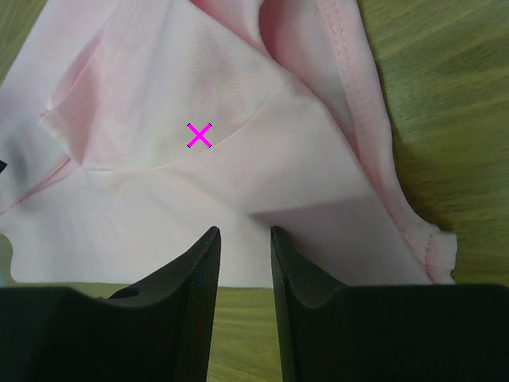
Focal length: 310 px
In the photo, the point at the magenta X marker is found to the left of the gripper.
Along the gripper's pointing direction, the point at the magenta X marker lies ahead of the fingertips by 4.9 cm.
